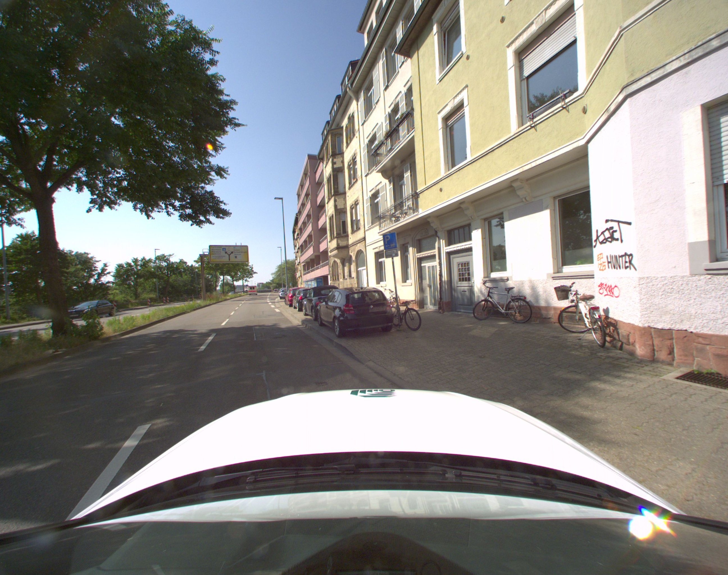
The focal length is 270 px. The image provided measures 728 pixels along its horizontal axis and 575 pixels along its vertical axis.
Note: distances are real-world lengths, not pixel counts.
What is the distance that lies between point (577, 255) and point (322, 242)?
26.7 metres

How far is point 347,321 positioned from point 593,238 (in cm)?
586

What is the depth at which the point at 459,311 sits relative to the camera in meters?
10.9

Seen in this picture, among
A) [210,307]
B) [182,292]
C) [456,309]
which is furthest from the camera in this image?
[182,292]

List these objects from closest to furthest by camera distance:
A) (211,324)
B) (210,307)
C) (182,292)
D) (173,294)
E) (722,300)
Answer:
(722,300) < (211,324) < (210,307) < (173,294) < (182,292)

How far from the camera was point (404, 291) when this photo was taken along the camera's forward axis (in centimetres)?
1438

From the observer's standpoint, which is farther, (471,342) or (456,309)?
(456,309)

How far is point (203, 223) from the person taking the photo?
1074 cm

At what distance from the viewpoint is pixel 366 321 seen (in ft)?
24.7

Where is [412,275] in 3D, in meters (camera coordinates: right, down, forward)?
(2.16, -0.50, 13.54)

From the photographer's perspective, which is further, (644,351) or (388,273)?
(388,273)

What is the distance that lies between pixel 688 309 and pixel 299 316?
1295 cm

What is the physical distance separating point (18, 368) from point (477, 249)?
12.5 m

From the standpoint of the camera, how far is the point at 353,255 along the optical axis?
2134cm

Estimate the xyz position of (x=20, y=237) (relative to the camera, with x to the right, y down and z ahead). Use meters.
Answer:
(-33.99, -4.66, 26.55)

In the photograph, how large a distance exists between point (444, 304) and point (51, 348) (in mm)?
12849

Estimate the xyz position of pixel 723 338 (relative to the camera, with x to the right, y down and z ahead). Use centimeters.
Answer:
(451, 65, 346)

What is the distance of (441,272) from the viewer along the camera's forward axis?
11.4 meters

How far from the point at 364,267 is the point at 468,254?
10206 mm

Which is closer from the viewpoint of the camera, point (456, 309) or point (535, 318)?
point (535, 318)

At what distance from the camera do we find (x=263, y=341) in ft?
27.3

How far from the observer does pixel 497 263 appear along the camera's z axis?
30.6ft

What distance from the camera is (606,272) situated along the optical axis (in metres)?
5.11
